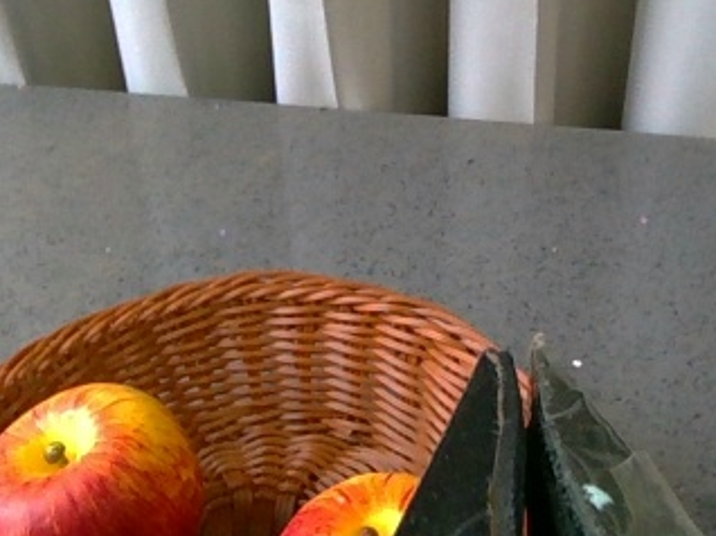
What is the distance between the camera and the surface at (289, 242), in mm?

around 536 millimetres

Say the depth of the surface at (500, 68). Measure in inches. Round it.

around 24 inches

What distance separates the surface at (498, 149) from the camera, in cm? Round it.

around 62 centimetres

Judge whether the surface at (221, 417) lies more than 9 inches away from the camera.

yes

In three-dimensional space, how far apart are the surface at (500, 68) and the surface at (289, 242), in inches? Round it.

around 8 inches

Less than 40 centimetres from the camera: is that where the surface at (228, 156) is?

no

